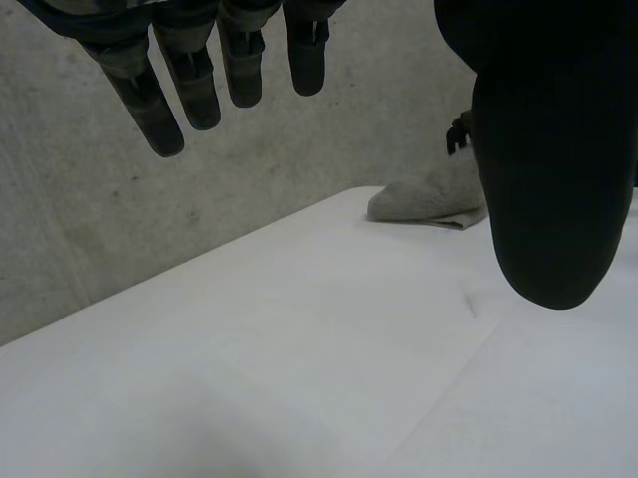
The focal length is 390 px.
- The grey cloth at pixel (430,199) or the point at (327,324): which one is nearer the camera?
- The point at (327,324)
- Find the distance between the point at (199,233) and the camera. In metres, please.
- 0.731 meters
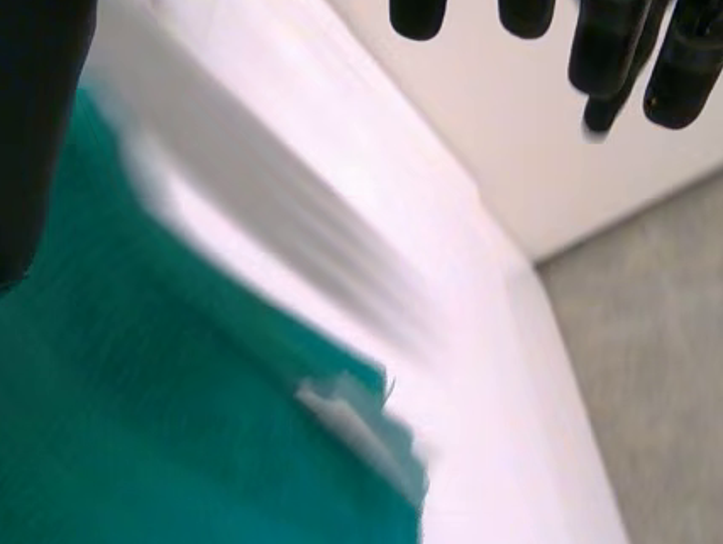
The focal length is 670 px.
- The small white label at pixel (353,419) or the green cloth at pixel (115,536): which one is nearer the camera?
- The green cloth
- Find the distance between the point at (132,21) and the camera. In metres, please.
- 0.315 meters
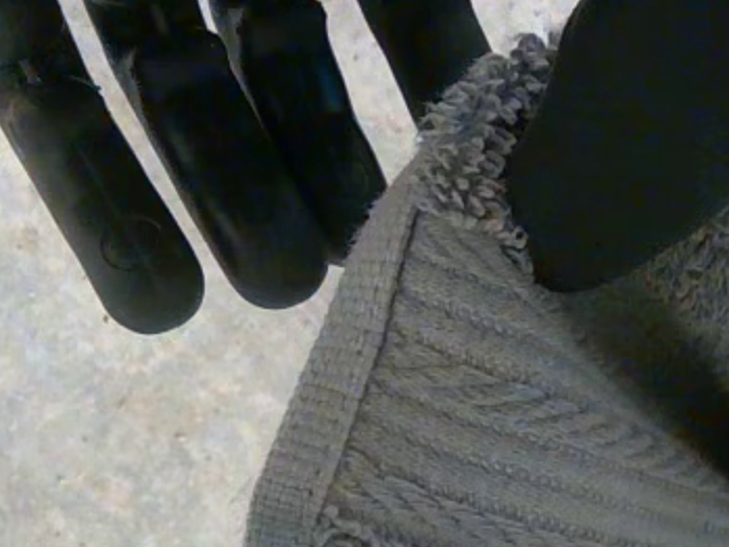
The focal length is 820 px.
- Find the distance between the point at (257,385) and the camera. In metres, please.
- 0.673 meters
